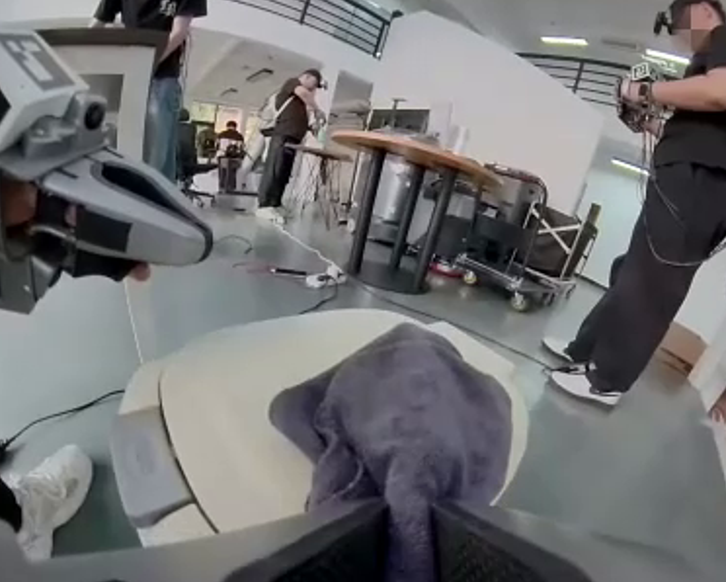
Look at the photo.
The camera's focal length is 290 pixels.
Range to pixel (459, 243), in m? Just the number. 2.136
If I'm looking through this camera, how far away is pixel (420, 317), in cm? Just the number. 137.8
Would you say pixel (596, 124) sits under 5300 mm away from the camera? yes
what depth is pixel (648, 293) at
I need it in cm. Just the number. 73.4
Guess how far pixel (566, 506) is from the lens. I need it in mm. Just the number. 473
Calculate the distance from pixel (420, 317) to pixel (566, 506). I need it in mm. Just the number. 1004
